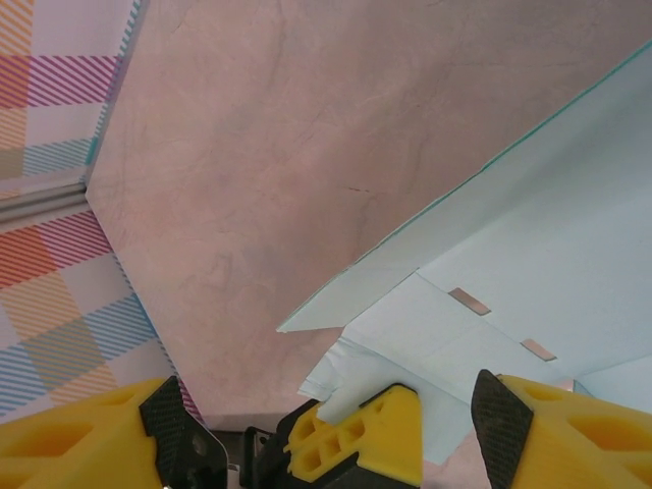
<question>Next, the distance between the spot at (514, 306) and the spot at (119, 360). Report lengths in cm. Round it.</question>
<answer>68 centimetres</answer>
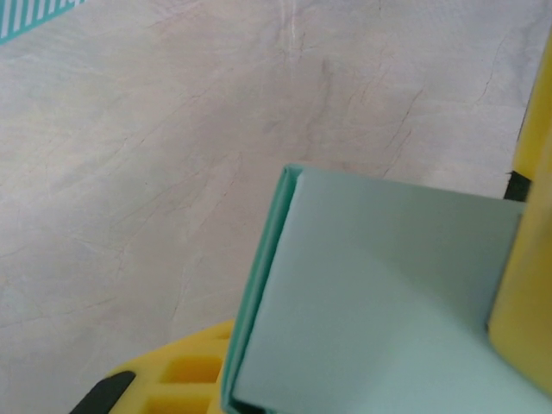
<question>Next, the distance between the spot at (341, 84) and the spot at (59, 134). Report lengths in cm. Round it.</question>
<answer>19 centimetres</answer>
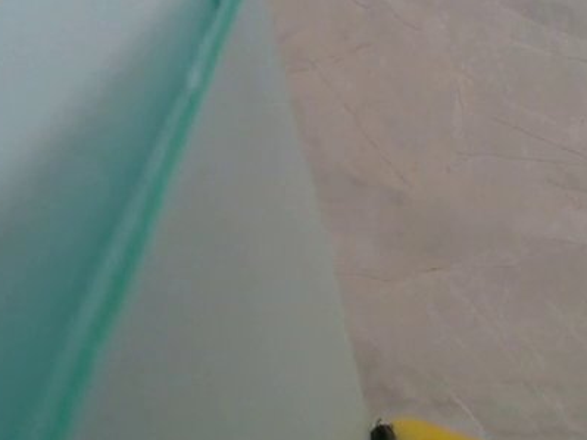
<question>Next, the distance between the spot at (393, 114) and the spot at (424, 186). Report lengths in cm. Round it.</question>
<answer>3 centimetres</answer>
